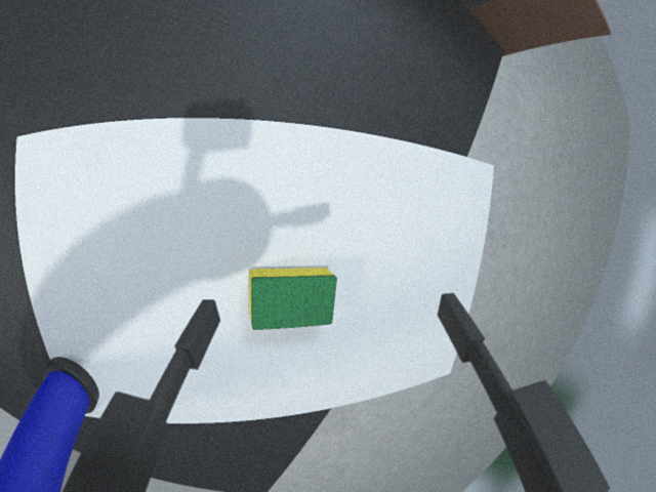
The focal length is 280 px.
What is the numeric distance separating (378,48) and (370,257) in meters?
0.261

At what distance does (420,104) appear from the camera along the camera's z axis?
308 millimetres

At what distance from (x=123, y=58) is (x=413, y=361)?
567 millimetres

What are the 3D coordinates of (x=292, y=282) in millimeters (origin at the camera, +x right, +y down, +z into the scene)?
(-35, 36, 272)

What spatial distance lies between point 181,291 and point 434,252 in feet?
1.064

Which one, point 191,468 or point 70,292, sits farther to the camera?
point 191,468

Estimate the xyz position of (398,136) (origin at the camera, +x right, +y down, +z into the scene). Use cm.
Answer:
(8.5, -13.2, 30.8)

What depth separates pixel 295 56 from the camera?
24.6 cm

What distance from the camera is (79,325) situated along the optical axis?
0.225 meters

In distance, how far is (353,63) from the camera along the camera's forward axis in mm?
267

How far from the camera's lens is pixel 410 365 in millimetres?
412

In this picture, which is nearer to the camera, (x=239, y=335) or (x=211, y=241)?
(x=211, y=241)

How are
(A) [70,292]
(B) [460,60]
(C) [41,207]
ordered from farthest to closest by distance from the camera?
1. (B) [460,60]
2. (A) [70,292]
3. (C) [41,207]

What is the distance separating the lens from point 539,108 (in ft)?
4.201

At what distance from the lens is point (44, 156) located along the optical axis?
0.567 feet

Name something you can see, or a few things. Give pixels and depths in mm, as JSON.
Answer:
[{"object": "sponge", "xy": [291, 297], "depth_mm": 275}]

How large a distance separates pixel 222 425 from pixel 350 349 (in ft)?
0.728

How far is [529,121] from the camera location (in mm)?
1260
